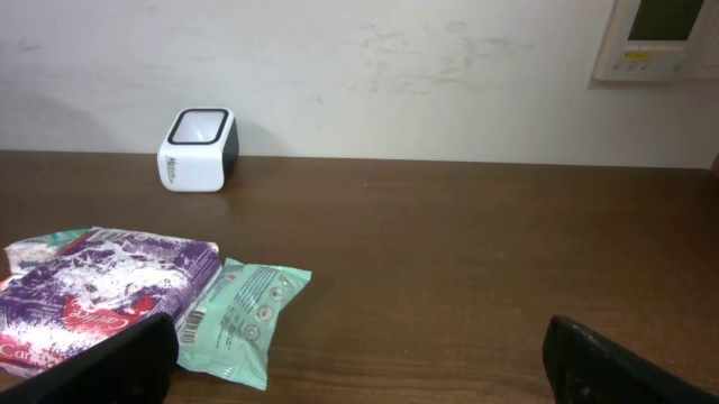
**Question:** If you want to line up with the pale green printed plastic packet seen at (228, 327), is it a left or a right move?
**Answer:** Confirmed: left.

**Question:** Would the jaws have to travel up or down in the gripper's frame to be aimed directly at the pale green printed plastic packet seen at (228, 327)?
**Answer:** Move down.

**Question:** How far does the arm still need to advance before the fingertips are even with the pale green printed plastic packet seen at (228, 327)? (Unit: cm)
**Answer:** Still 12.6 centimetres.

